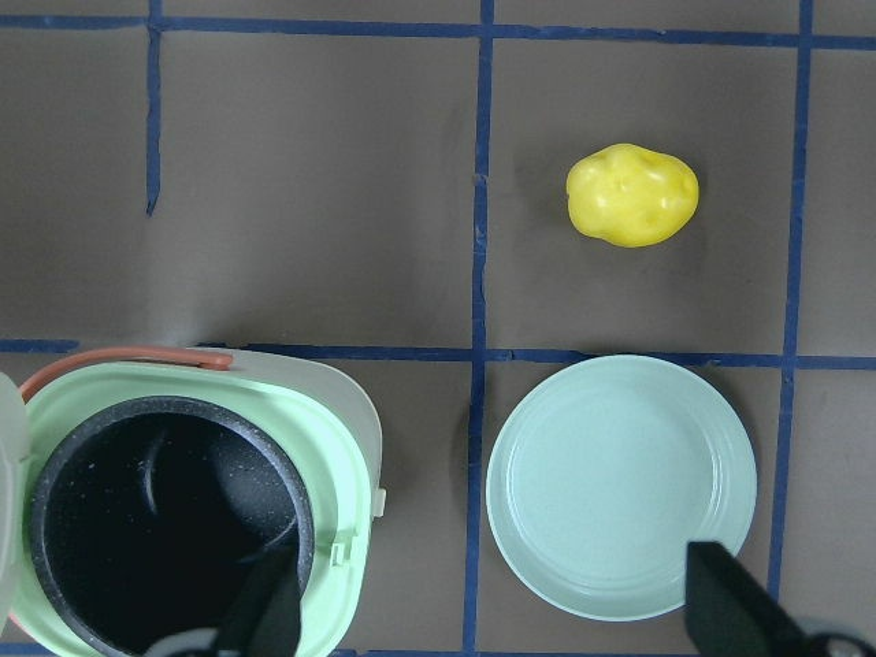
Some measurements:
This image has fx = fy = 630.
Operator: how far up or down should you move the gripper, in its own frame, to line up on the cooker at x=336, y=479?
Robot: 2.9 centimetres down
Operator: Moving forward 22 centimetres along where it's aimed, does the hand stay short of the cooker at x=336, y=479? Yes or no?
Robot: No
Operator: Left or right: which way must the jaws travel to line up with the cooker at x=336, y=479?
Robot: Left
